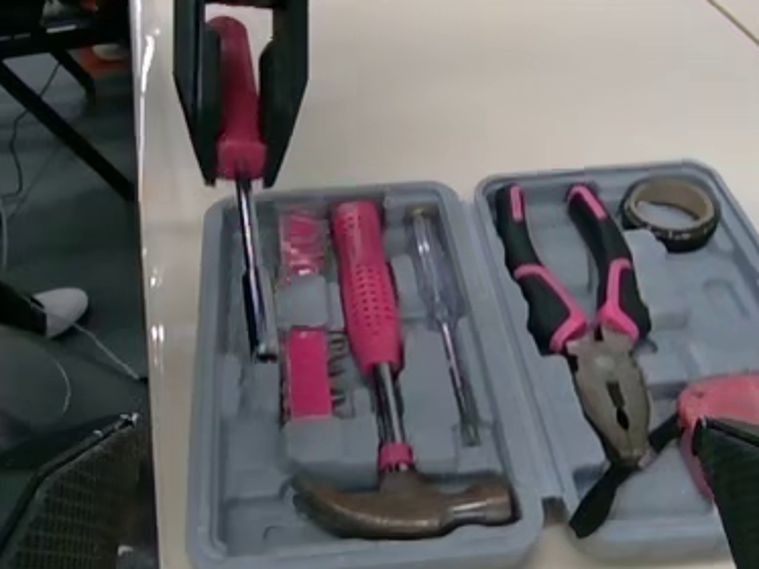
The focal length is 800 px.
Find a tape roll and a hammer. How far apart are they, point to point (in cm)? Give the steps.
Tape roll: pixel (656, 192), depth ≈ 37.9 cm
Hammer: pixel (407, 507), depth ≈ 26.9 cm
Gap across the image ≈ 18.0 cm
Depth gap = 37.9 − 26.9 = 11.0 cm
Straight-line distance = √(gap across the image² + depth gap²) = √(18.0² + 11.0²) = 21.1 cm
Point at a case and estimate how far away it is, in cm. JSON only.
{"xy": [733, 311], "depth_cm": 32.8}
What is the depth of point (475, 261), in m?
0.341
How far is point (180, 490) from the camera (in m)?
0.296
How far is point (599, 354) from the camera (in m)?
0.307
